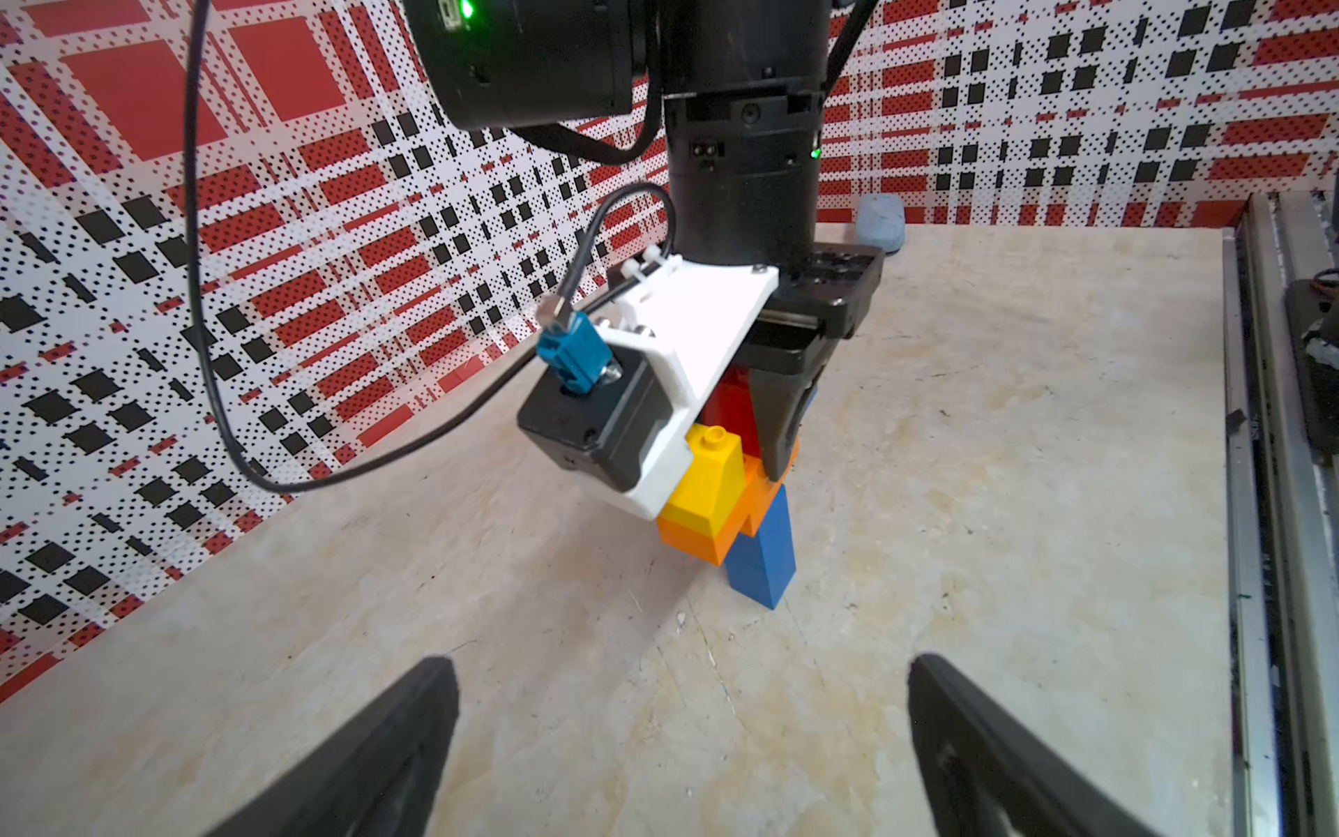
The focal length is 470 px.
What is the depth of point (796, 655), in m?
0.268
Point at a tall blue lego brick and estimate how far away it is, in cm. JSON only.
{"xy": [760, 559], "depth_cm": 26.7}
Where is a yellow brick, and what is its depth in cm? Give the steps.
Position in the image: (704, 498)
Edge pixels: (692, 530), (725, 431)
Apparent size = √((725 − 692)² + (530 − 431)²) = 104 px
Actual size ≈ 4.1 cm
Depth = focal length × actual size ÷ apparent size = 470 × 4.1 ÷ 104 = 18.5 cm
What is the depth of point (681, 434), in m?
0.142
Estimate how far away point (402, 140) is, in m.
0.554
